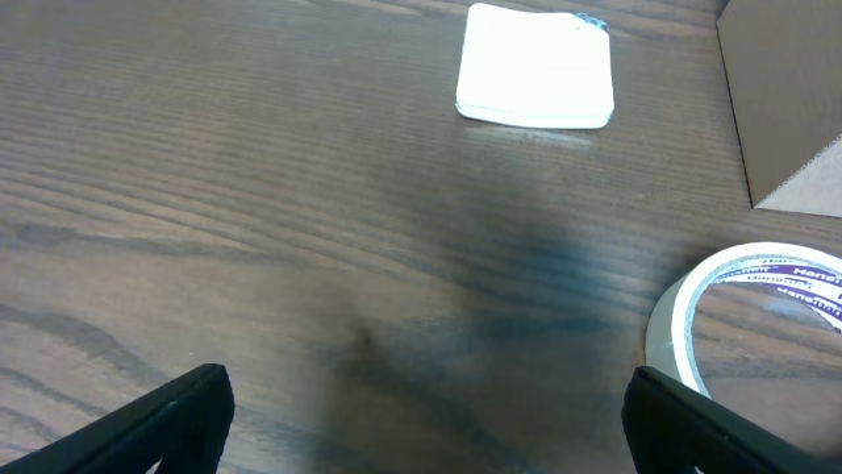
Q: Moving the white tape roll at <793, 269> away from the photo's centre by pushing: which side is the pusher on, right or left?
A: left
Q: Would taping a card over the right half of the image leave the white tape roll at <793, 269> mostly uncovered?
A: no
